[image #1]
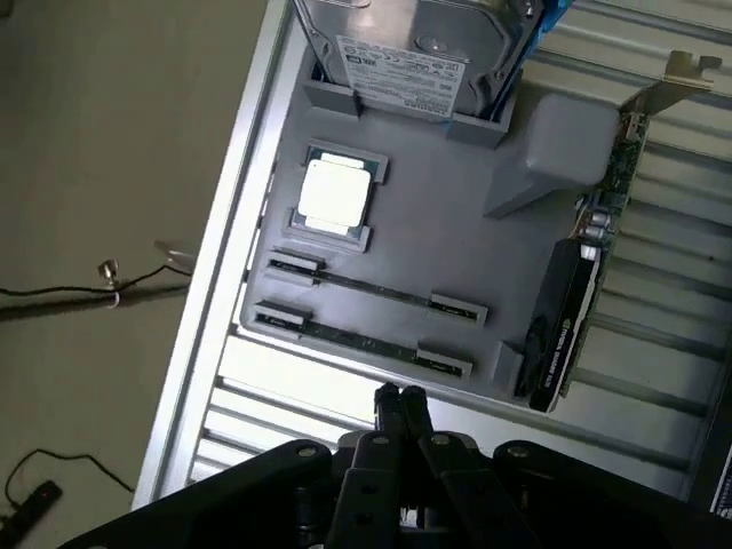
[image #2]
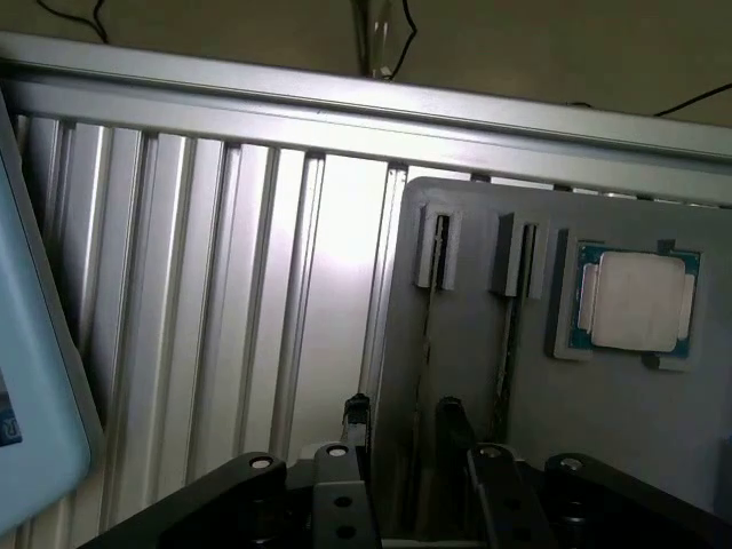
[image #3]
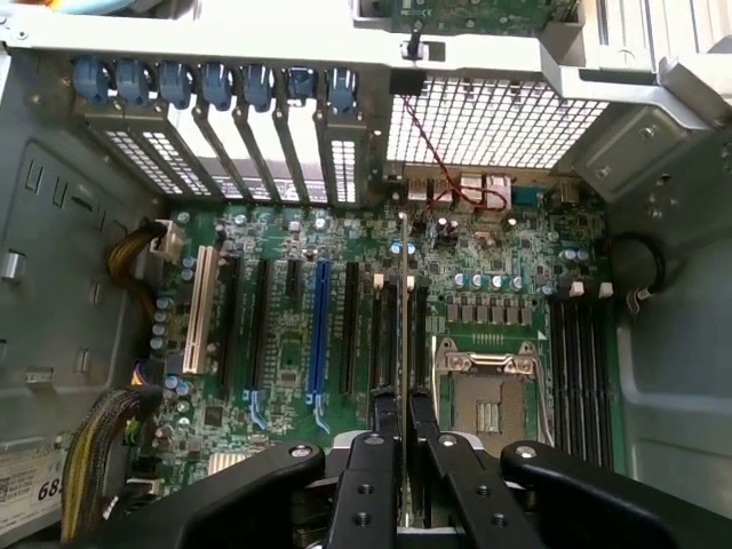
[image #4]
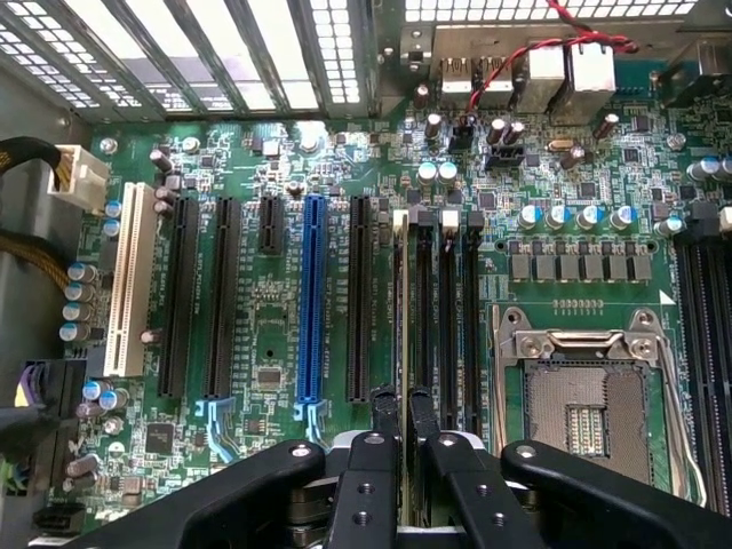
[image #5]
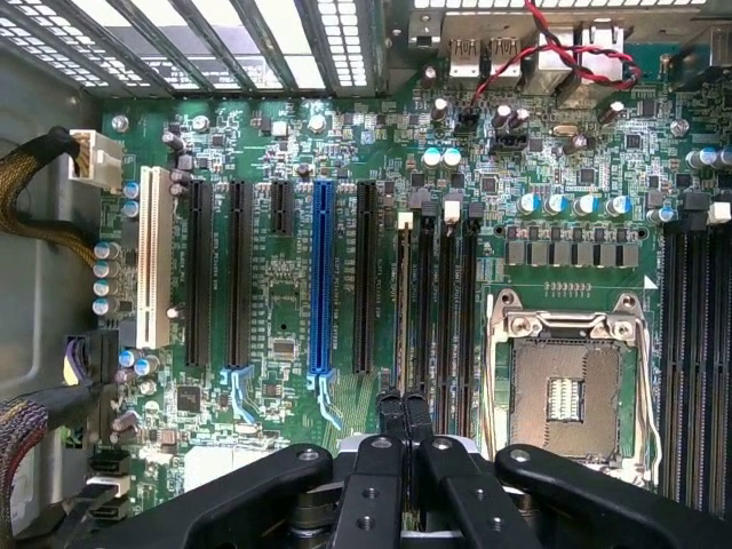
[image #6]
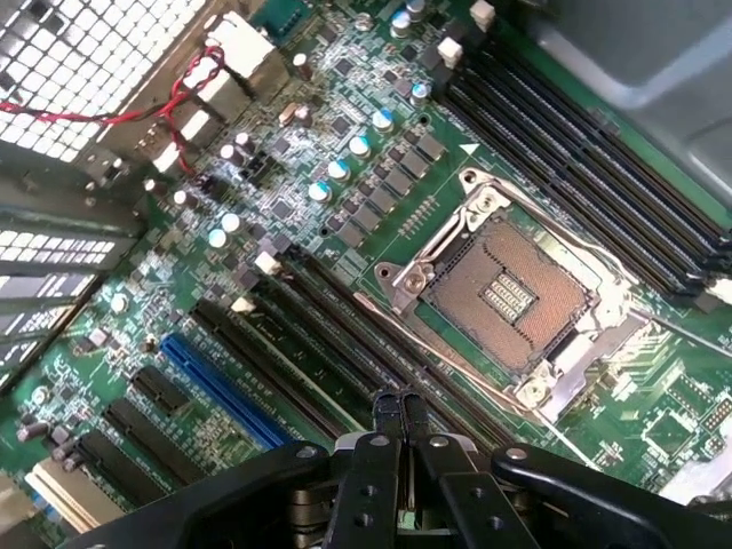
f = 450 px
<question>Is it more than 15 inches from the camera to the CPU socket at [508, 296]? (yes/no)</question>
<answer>No</answer>
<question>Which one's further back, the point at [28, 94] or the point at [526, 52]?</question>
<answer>The point at [526, 52]</answer>
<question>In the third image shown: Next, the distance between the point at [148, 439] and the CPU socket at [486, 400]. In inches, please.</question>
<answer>8.8 inches</answer>
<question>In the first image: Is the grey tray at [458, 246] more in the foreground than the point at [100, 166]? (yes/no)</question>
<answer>Yes</answer>
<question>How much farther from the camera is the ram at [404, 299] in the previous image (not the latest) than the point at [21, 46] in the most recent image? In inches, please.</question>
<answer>2.7 inches</answer>
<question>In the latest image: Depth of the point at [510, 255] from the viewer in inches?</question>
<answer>7.7 inches</answer>
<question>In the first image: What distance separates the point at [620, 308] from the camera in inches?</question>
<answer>11.8 inches</answer>
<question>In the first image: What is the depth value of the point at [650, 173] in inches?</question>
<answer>11.6 inches</answer>
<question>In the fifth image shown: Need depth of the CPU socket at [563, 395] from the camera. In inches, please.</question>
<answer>8.3 inches</answer>
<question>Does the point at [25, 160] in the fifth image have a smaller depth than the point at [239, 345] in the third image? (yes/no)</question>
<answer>Yes</answer>
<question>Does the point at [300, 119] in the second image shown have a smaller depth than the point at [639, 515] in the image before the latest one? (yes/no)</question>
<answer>No</answer>
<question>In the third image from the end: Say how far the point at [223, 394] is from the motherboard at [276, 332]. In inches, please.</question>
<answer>1.3 inches</answer>
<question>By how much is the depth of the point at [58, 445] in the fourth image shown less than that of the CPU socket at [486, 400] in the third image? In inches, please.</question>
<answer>4.5 inches</answer>
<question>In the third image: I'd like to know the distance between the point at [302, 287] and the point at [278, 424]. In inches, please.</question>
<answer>3.7 inches</answer>
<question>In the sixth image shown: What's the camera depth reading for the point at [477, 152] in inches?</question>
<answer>7.8 inches</answer>
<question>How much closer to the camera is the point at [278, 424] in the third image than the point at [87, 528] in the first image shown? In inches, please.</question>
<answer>35.9 inches</answer>
